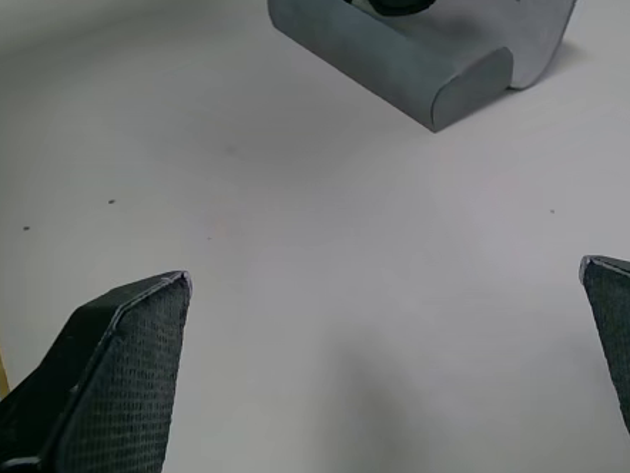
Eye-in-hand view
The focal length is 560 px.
How far away from the viewer does the point at (354,113) sit?
I'd estimate 11.5 in.
depth of the point at (339,341)
Maybe 7.7 in.
please estimate depth for the point at (466,86)
Roughly 10.8 in.
